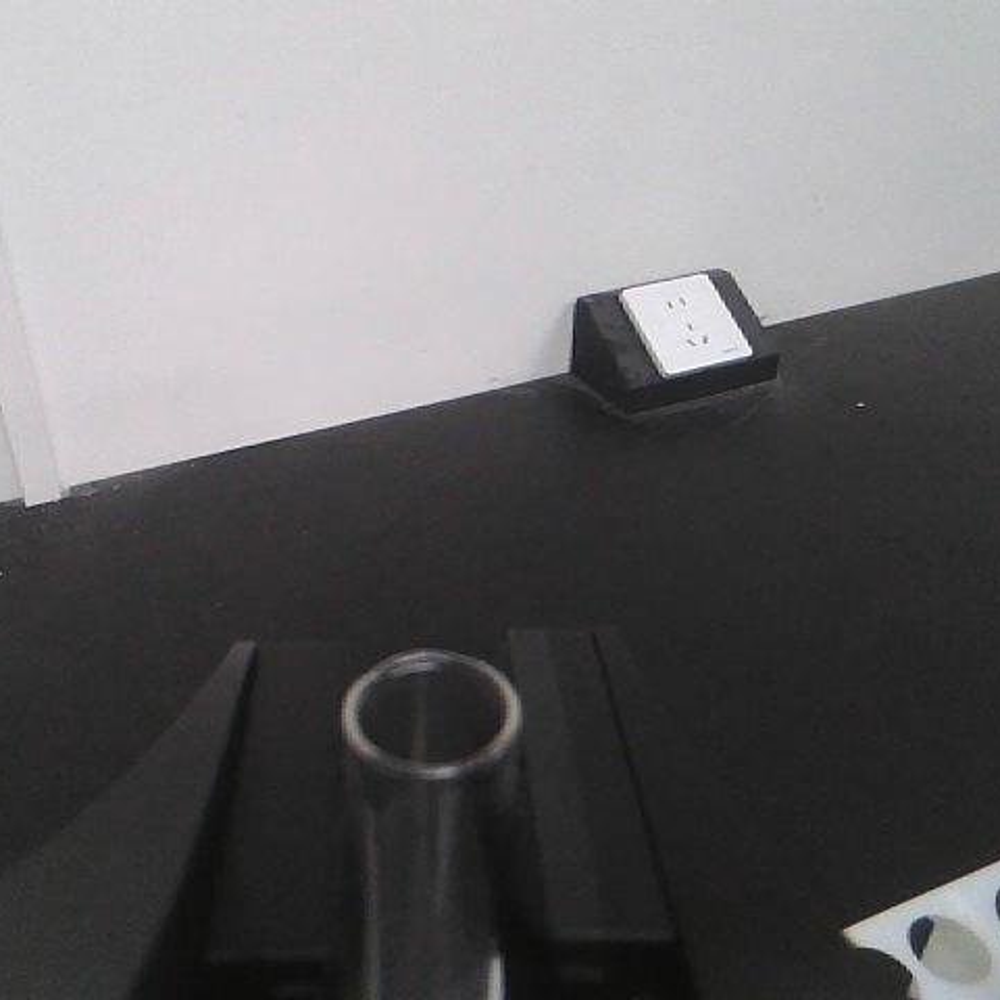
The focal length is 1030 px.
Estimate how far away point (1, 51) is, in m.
0.587
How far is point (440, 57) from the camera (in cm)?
69.9
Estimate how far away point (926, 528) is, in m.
0.672
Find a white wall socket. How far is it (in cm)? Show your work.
Position in the image: (682, 317)
Endpoints: (661, 282), (709, 366)
Size in pixels = sqrt((709 - 661)^2 + (366 - 282)^2) = 97 px
True size: about 8.3 cm
Depth = focal length * true size / size in pixels = 1030 * 8.3 / 97 = 88.1 cm
